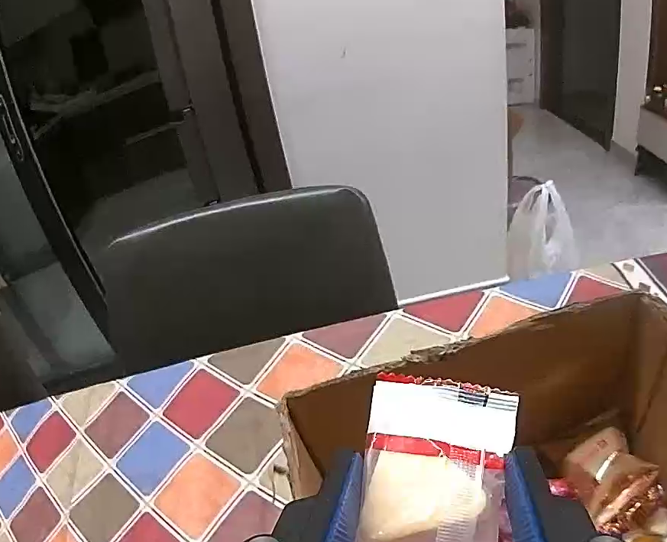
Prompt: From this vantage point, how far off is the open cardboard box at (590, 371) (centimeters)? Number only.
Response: 27.3

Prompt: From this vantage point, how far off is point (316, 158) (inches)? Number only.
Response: 47.1

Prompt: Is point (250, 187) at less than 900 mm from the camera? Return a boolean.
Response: false

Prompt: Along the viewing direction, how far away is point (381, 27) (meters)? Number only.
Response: 1.012

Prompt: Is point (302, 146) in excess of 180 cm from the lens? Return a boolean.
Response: false

